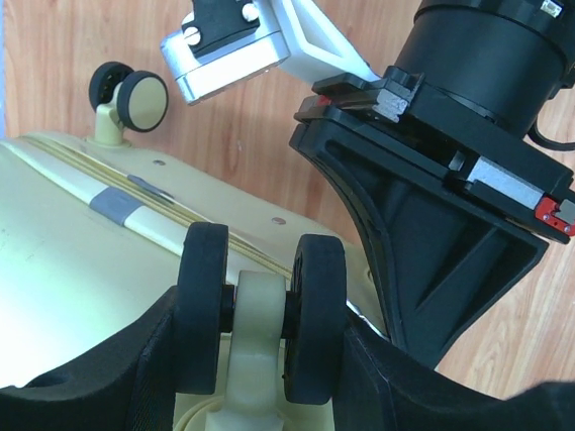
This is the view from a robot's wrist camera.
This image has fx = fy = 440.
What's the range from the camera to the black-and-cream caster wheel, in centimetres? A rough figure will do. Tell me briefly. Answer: Somewhere near 11cm.
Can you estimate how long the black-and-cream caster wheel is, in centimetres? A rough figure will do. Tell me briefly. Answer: I'd guess 5cm.
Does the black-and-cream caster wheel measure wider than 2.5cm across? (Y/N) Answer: N
